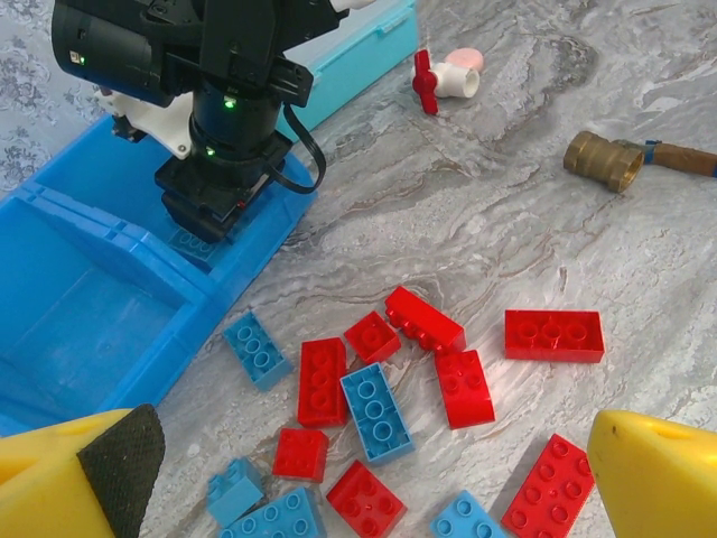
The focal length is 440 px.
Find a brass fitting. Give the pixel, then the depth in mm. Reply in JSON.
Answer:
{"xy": [605, 157], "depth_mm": 378}

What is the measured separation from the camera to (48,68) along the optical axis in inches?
18.32

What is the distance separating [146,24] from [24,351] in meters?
0.381

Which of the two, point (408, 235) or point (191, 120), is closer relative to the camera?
point (191, 120)

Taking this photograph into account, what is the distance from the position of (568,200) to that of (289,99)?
0.270 metres

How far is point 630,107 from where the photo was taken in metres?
0.447

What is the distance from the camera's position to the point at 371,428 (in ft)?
1.006

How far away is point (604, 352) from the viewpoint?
312 mm

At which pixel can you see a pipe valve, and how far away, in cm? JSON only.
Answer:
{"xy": [443, 79], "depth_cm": 49.9}

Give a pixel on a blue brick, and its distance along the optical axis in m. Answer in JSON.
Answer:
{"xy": [378, 411], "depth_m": 0.310}

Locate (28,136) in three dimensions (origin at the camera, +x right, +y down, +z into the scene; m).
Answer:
(-0.366, -0.146, 0.475)

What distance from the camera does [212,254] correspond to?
1.350 feet

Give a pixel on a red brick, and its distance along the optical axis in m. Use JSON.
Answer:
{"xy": [555, 334], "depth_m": 0.311}

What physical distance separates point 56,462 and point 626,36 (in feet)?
2.131

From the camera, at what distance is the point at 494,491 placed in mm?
279

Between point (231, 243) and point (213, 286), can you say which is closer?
point (213, 286)

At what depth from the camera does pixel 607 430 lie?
8.6 cm

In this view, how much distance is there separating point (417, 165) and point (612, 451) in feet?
1.366

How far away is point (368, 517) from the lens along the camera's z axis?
0.894ft

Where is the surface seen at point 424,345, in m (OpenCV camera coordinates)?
(0.046, 0.058, 0.334)

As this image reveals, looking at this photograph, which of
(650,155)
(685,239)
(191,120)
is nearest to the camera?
(191,120)
